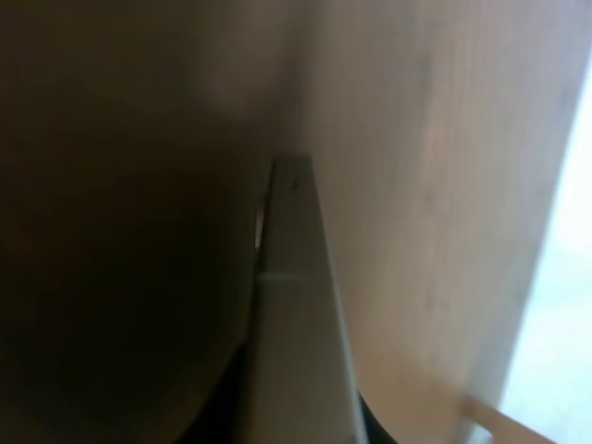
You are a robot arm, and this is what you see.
The camera's distance to pixel (560,223) is greater than its distance to pixel (403,275) by 36 cm.
Of pixel (62,269) and pixel (359,70), nearest the camera position is pixel (62,269).
In camera coordinates, pixel (19,249) has a depth of 6 cm.
